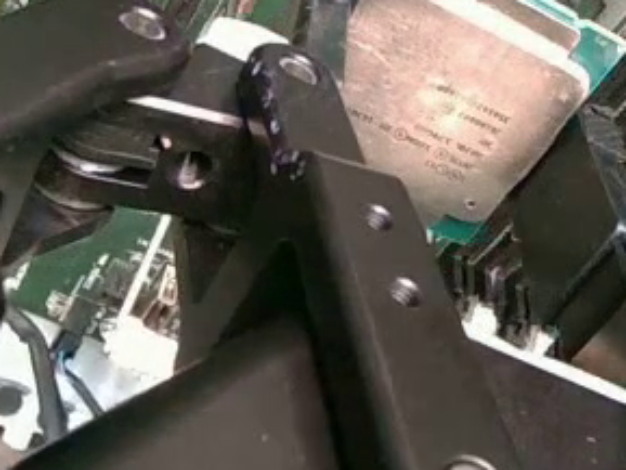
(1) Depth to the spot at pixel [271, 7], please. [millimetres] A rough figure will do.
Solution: 189 millimeters
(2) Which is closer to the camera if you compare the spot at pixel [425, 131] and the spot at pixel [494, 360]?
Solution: the spot at pixel [494, 360]
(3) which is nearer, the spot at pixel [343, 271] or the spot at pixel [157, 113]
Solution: the spot at pixel [343, 271]
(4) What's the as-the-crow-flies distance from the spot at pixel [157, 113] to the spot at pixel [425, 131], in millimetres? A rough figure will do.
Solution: 56 millimeters
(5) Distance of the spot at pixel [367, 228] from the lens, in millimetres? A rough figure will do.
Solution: 85 millimeters
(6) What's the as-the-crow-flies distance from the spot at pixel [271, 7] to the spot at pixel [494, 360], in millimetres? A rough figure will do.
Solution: 122 millimeters
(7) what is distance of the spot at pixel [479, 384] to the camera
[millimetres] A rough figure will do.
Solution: 74 millimeters
